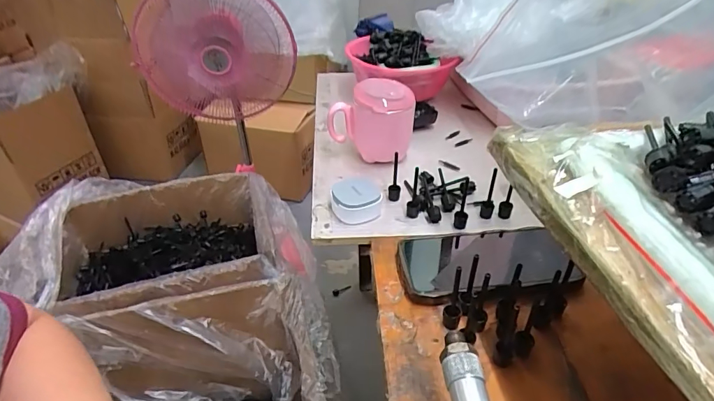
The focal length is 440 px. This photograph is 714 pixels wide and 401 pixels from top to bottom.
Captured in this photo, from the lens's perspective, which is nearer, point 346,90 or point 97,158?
point 346,90

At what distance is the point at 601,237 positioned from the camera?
250 mm

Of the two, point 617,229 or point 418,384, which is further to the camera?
point 418,384

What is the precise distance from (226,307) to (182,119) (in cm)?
123.1

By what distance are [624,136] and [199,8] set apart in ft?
2.913

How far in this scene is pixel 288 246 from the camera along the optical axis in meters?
1.089

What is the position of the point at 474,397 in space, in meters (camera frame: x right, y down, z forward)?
(0.067, 0.113, 0.250)

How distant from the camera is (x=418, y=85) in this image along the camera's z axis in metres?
0.685

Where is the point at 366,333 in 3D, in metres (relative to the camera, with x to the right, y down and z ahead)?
(0.027, 0.381, 1.249)

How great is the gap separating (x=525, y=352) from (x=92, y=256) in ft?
3.357

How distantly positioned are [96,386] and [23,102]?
1660mm

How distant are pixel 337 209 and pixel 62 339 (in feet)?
0.900

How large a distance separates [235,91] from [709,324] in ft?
3.147

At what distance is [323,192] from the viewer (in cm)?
53.8

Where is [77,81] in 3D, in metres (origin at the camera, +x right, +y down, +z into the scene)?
(-0.999, -0.426, 1.563)

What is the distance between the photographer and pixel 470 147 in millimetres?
624

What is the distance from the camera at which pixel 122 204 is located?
100.0cm

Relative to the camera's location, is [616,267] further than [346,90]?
No

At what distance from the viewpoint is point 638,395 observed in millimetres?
327

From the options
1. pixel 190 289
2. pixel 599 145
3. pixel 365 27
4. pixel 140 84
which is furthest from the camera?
pixel 140 84

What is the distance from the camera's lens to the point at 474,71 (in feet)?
1.406

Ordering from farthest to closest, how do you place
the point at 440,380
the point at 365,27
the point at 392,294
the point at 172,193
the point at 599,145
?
the point at 172,193 → the point at 365,27 → the point at 392,294 → the point at 440,380 → the point at 599,145

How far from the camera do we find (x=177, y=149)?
1.837 metres
